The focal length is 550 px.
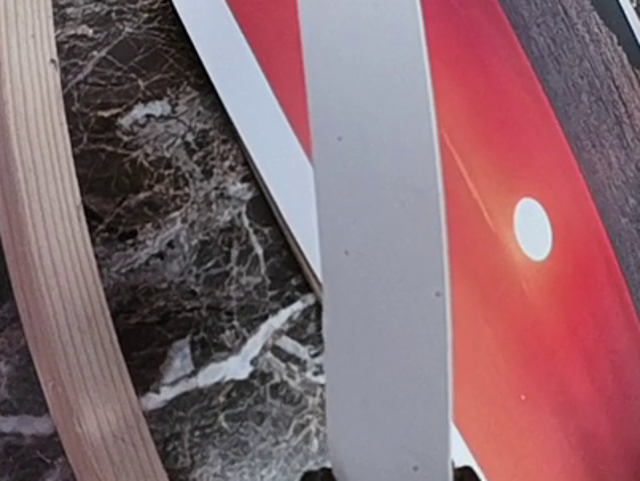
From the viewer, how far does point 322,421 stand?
6.24 inches

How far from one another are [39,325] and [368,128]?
0.095 metres

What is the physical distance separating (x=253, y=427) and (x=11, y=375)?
0.067 m

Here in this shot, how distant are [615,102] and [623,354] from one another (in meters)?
0.136

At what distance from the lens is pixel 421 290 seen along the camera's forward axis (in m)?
0.081

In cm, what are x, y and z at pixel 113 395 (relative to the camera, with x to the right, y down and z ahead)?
(-4.6, 3.5, 11.3)

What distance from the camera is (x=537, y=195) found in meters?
0.215

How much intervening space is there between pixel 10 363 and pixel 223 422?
0.059 m

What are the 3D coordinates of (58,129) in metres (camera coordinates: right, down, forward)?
(-0.060, -0.024, 0.113)

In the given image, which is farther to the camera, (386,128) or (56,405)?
(56,405)

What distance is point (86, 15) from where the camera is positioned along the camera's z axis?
0.450ft

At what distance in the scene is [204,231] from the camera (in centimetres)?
14.9

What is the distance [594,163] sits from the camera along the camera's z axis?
243 millimetres

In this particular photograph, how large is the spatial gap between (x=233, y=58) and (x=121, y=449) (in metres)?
0.109

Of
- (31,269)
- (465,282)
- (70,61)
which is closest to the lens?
(31,269)

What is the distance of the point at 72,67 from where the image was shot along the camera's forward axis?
134 mm

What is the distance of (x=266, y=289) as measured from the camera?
15.6 centimetres

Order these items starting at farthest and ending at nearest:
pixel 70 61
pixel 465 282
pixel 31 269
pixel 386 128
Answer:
1. pixel 465 282
2. pixel 70 61
3. pixel 31 269
4. pixel 386 128

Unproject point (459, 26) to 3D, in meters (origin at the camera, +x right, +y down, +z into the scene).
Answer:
(0.056, -0.087, 0.206)

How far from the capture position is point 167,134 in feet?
0.481

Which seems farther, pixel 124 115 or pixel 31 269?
pixel 124 115

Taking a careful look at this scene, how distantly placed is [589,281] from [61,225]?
214 mm

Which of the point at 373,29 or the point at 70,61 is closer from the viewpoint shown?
the point at 373,29
